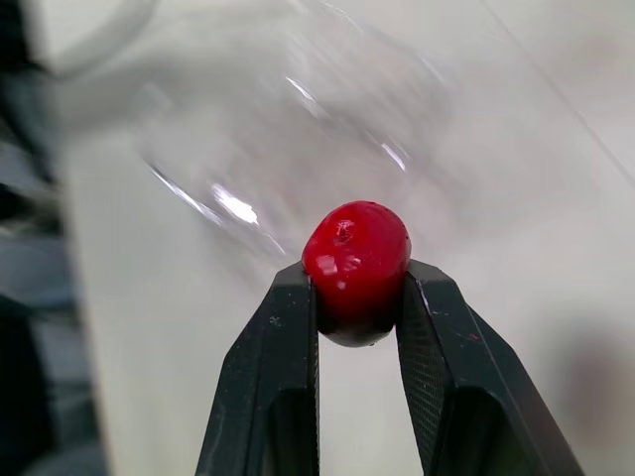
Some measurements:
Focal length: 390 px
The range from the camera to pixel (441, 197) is 27 centimetres.
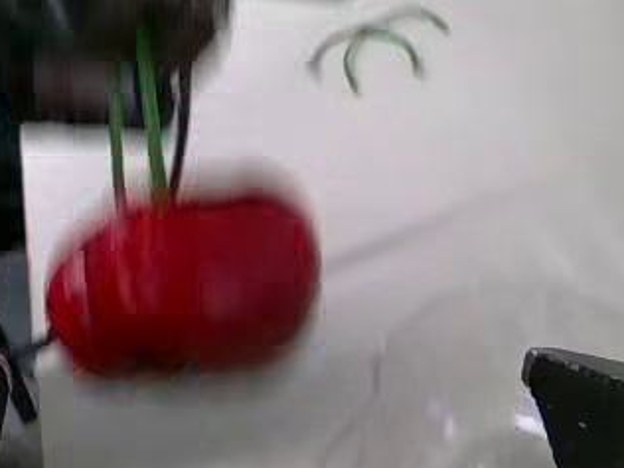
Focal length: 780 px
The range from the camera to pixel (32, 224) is 44 centimetres.
